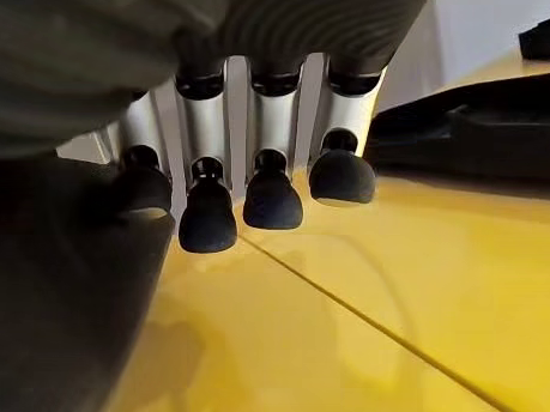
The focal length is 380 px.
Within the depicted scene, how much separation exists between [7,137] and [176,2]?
0.034 m

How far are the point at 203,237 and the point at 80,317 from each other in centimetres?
4.5

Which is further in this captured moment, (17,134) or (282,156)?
(282,156)

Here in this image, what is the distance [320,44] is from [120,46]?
0.045 metres

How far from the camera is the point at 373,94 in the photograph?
0.112m

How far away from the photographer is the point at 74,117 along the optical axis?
0.064 meters

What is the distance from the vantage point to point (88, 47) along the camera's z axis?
53 millimetres

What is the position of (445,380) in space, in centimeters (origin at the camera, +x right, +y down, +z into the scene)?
(7.2, 7.5, 16.3)

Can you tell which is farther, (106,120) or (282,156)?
(282,156)

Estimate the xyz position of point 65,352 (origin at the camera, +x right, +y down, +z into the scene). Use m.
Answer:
(-0.038, 0.027, 0.064)

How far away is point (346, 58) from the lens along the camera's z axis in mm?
91

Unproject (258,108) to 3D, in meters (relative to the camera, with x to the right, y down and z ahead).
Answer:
(-0.005, -0.030, 0.118)

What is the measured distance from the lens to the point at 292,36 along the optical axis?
82 millimetres

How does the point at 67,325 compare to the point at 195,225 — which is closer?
the point at 67,325

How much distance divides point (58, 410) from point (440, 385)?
0.504ft

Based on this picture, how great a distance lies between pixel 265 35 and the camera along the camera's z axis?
0.081 metres

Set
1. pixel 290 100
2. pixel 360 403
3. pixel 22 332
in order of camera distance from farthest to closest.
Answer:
pixel 360 403
pixel 290 100
pixel 22 332

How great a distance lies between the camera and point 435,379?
0.165 metres

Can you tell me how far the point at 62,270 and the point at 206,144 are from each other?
0.213 ft

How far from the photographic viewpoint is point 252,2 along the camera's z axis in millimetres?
71

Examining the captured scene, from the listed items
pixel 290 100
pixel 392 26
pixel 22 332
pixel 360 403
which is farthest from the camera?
pixel 360 403

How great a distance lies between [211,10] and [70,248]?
54 mm

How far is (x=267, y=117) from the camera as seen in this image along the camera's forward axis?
11.9cm
